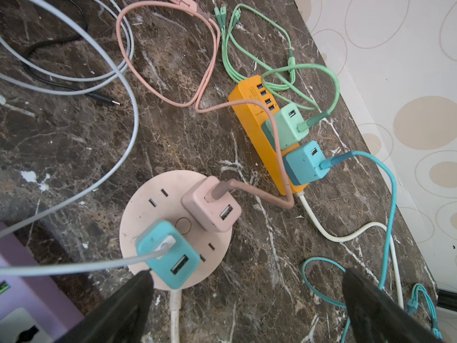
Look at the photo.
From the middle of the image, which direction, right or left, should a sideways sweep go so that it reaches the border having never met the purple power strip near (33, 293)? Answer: right
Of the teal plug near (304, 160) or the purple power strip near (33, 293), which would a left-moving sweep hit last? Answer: the purple power strip
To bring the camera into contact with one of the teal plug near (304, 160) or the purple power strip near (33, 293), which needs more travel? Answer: the teal plug
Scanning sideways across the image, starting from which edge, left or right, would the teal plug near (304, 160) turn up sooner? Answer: right
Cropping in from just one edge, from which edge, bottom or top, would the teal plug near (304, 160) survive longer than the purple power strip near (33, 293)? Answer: bottom
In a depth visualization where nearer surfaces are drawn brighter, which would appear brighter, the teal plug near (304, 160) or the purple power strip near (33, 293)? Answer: the purple power strip
